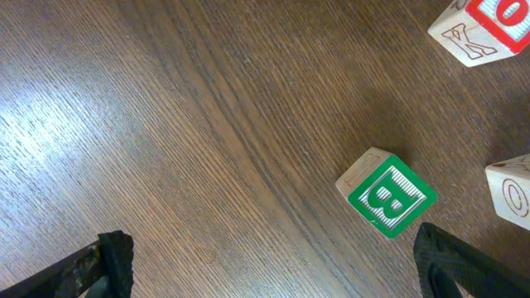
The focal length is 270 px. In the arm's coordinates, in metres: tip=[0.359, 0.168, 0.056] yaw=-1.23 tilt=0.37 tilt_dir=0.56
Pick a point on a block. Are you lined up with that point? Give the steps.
Block: at (382, 187)
Spot straight below the gripper: (273, 196)
Gap right in the picture ≈ 0.051 m
Gap up in the picture ≈ 0.014 m
Picture right, in the arm's axes = (cos(yaw), sin(yaw)) = (cos(-1.23), sin(-1.23)) = (0.334, -0.942)
Picture up, in the arm's axes = (-sin(yaw), cos(yaw)) = (0.942, 0.334)
Move = gap right × picture right + gap up × picture up = 0.051 × (0.334, -0.942) + 0.014 × (0.942, 0.334) = (0.030, -0.043) m
Target = tip + move = (0.359, 0.168) + (0.030, -0.043) = (0.389, 0.125) m
Distance to move = √(0.030² + (-0.043)²) = 0.052 m
Lined up (within 0.02 m)? 0.052 ≥ 0.02, so no
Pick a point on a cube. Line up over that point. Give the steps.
Cube: at (507, 173)
Spot straight below the gripper: (273, 196)
Gap right in the picture ≈ 0.117 m
Gap up in the picture ≈ 0.019 m
Picture right, in the arm's axes = (cos(yaw), sin(yaw)) = (cos(-1.23), sin(-1.23)) = (0.334, -0.942)
Picture up, in the arm's axes = (-sin(yaw), cos(yaw)) = (0.942, 0.334)
Move = gap right × picture right + gap up × picture up = 0.117 × (0.334, -0.942) + 0.019 × (0.942, 0.334) = (0.057, -0.104) m
Target = tip + move = (0.359, 0.168) + (0.057, -0.104) = (0.416, 0.064) m
Distance to move = √(0.057² + (-0.104)²) = 0.119 m
Already lined up (within 0.02 m)? 0.119 ≥ 0.02, so no
